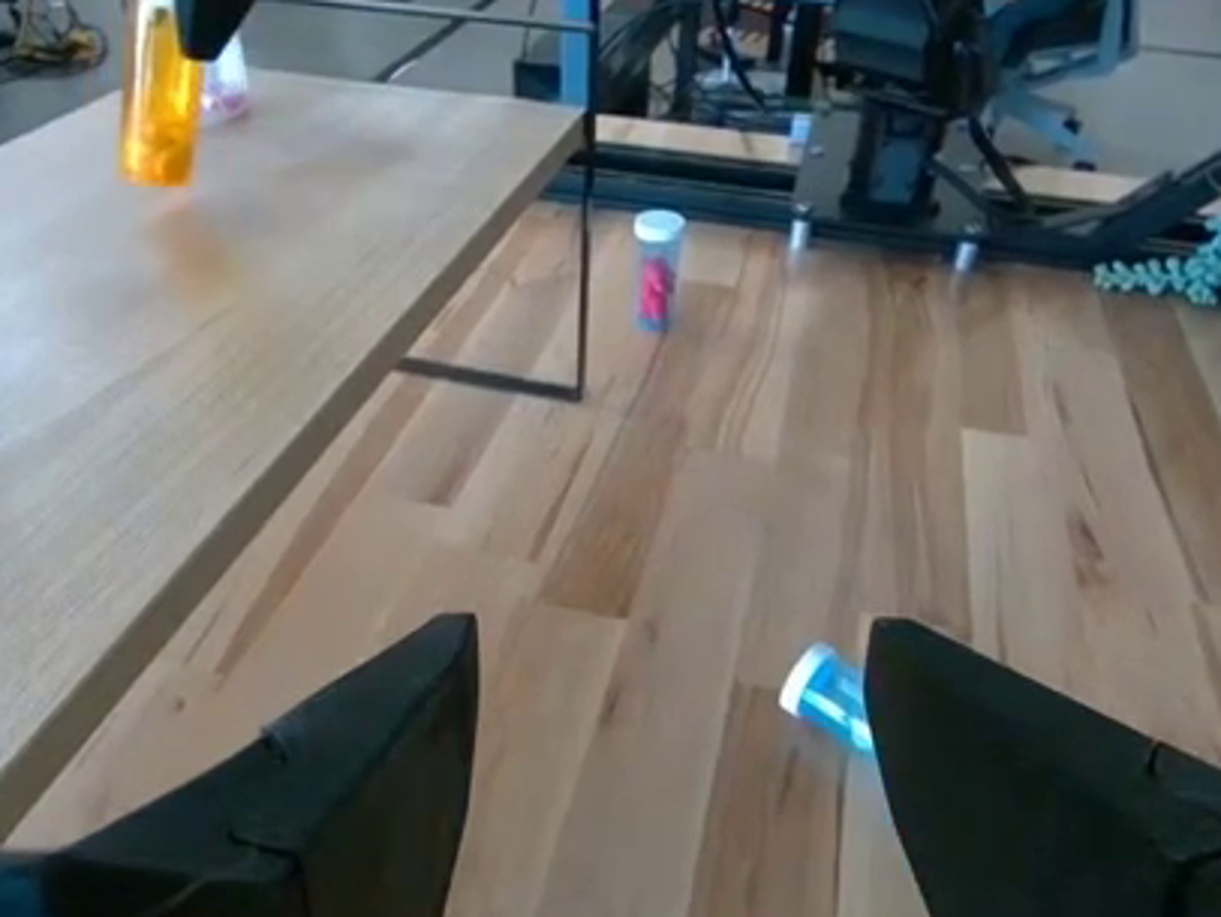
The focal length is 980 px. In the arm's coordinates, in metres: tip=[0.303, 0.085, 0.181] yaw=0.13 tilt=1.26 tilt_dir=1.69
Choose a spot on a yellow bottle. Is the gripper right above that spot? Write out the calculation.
Yellow bottle: pixel (157, 70)
Where the gripper would land: below the picture
Error right in the picture ≈ -0.143 m
Error up in the picture ≈ 0.232 m
Picture right, in the arm's axes = (cos(yaw), sin(yaw)) = (cos(0.13), sin(0.13)) = (0.992, 0.130)
Picture up, in the arm's axes = (-sin(yaw), cos(yaw)) = (-0.130, 0.992)
Move = error right · picture right + error up · picture up = -0.143 · (0.992, 0.130) + 0.232 · (-0.130, 0.992) = (-0.172, 0.212) m
Target = tip + move = (0.303, 0.085) + (-0.172, 0.212) = (0.131, 0.297) m
Distance to move = √((-0.172)² + 0.212²) = 0.273 m
Lined up (within 0.02 m)? 0.273 ≥ 0.02, so no
